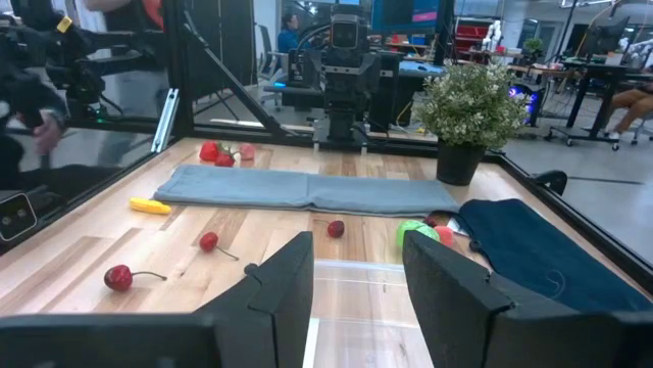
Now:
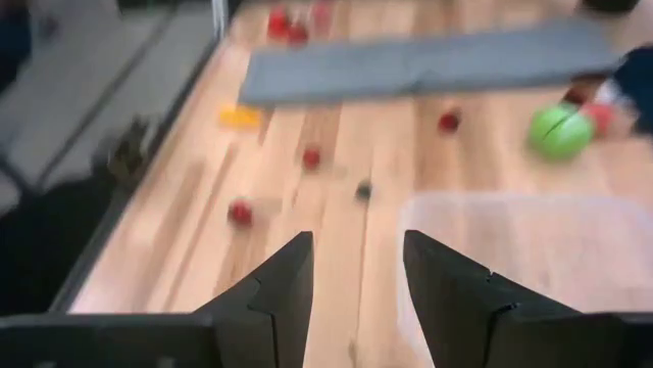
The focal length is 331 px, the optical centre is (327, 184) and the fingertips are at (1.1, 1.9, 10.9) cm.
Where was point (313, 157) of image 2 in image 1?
[210, 243]
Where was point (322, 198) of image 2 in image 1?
[211, 274]
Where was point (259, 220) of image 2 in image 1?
[139, 286]
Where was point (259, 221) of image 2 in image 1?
[139, 287]
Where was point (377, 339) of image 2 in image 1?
out of view
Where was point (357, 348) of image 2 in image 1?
out of view
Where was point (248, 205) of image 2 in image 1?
[132, 272]
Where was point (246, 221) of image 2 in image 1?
[124, 283]
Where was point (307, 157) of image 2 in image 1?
[204, 242]
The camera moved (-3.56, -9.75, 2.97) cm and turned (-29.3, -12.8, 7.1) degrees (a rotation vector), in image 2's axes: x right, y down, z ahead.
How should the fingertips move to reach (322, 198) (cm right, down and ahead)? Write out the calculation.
In image 1: (211, 274)
Lens distortion: small
With the camera's turn undone = (211, 274) rotated by (29.3, 12.8, -7.1) degrees = (292, 109)
Parallax in y = 109 - 198 = -89 px
Pixels from centre = 109 - 184 = -75 px
Depth = (focal length · move down - pixels from centre · move ahead) / parallax = (331 · (-9.75) - (-75) · 2.97) / (-89) = (-3227.25 - (-222.75)) / (-89) = -3004.5 / (-89) = 33.8 cm
Right of the camera = (x - centre x) · depth / focal length = (322 - 327) · 33.8 / 331 = -0.5 cm
Down from the camera = (y - centre y) · depth / focal length = (198 - 184) · 33.8 / 331 = 1.4 cm
Offset = (right, down, depth) - fingertips = (-0.5, 1.4, 33.8) - (1.1, 1.9, 10.9) = (-1.6, -0.5, 22.9) cm
Between the fingers? no
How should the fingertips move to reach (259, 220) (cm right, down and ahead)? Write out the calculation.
In image 1: (139, 286)
Lens distortion: small
With the camera's turn undone = (139, 286) rotated by (29.3, 12.8, -7.1) degrees = (235, 127)
Parallax in y = 127 - 220 = -93 px
Pixels from centre = 127 - 184 = -57 px
Depth = (focal length · move down - pixels from centre · move ahead) / parallax = (331 · (-9.75) - (-57) · 2.97) / (-93) = (-3227.25 - (-169.29)) / (-93) = -3057.96 / (-93) = 32.9 cm
Right of the camera = (x - centre x) · depth / focal length = (259 - 327) · 32.9 / 331 = -6.8 cm
Down from the camera = (y - centre y) · depth / focal length = (220 - 184) · 32.9 / 331 = 3.6 cm
Offset = (right, down, depth) - fingertips = (-6.8, 3.6, 32.9) - (1.1, 1.9, 10.9) = (-7.9, 1.7, 22.0) cm
Between the fingers? no
